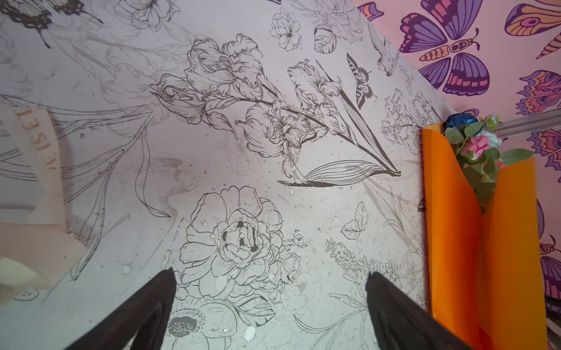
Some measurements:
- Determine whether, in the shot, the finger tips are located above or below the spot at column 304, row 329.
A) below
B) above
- B
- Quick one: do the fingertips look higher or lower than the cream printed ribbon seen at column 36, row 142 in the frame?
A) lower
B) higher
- A
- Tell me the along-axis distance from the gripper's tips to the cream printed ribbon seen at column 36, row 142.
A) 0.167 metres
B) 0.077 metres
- B
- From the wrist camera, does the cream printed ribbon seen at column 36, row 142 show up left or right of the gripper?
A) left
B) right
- A
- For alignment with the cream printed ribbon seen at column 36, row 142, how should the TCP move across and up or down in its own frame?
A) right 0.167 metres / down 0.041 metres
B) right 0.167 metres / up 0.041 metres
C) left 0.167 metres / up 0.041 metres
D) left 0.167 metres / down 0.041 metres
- C
